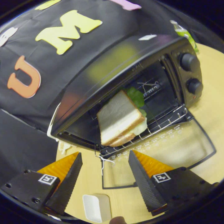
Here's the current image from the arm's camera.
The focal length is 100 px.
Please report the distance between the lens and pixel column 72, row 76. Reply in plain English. Approximately 0.510 meters.
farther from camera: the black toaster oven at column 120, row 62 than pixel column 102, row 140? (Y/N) N
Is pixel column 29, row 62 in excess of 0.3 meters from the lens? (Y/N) Y
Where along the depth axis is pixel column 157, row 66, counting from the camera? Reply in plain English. Roughly 0.145 meters from the viewpoint.
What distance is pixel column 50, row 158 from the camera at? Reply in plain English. I'd say 0.701 meters.
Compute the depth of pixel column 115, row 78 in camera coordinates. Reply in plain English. 0.124 meters or so.
